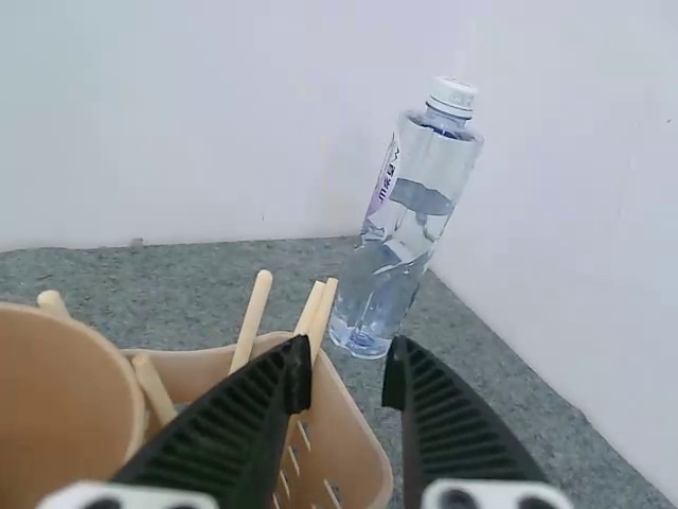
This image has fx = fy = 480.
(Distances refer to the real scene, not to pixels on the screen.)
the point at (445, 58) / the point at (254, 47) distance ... 22.2 cm
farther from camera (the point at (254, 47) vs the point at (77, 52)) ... the point at (254, 47)
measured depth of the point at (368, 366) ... 39.1 cm
